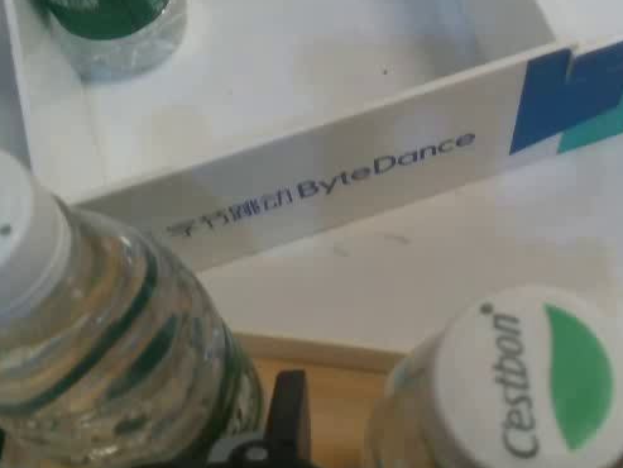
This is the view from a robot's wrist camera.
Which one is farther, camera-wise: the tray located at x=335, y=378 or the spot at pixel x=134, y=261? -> Farther: the tray located at x=335, y=378
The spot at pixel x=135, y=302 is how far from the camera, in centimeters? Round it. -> Somewhere near 18 cm.
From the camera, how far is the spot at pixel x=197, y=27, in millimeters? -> Its depth is about 400 mm.
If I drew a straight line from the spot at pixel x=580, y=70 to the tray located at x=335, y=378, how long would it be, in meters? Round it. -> It comes to 0.16 m.
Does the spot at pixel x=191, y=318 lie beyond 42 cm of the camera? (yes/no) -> no
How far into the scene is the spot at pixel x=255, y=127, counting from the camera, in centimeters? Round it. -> Maybe 37 cm.
